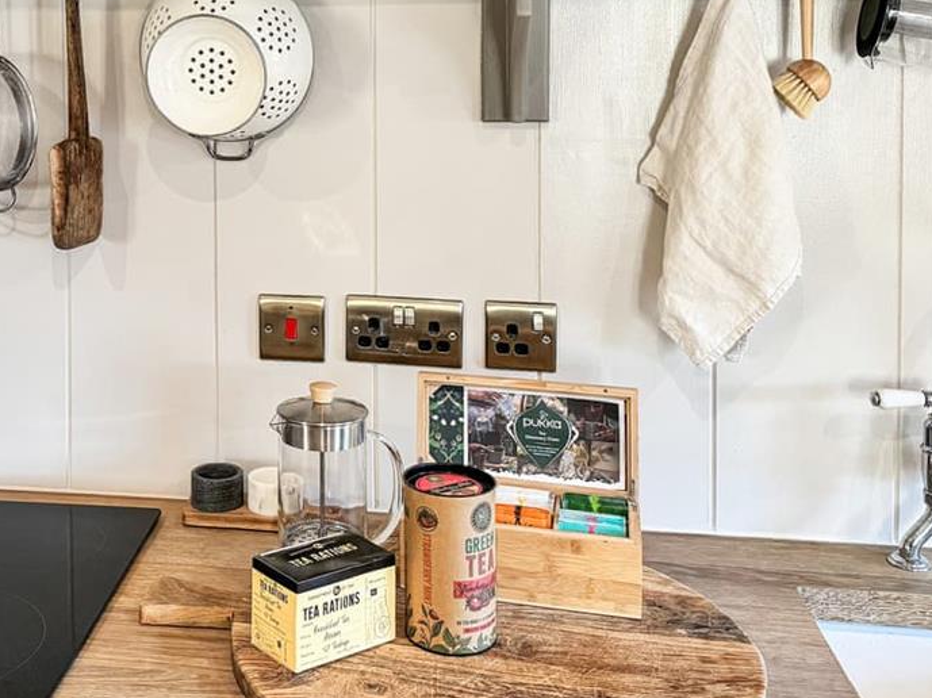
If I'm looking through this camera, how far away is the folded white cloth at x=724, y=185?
Depth: 2.16 m.
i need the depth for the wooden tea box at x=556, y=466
It's roughly 2.08 m from the lens.
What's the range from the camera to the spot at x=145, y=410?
Roughly 2.38 m.
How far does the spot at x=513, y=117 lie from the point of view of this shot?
The spot at x=513, y=117 sits about 2.24 m away.
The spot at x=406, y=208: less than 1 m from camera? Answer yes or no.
no
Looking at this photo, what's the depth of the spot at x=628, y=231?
It's 2.26 m away.
